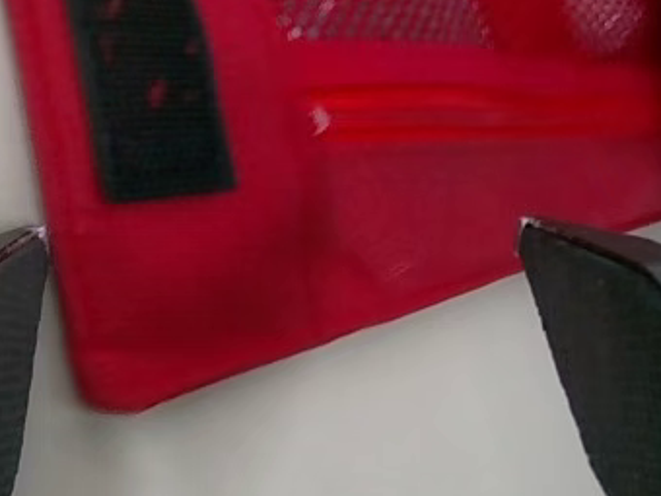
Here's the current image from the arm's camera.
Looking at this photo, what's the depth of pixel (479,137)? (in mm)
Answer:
156 millimeters
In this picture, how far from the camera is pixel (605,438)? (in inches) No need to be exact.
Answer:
4 inches
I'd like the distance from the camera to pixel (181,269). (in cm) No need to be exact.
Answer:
10 centimeters
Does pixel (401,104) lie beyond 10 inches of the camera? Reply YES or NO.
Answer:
NO
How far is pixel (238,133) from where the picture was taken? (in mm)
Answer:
113 millimeters
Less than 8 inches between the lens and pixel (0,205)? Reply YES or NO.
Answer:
YES
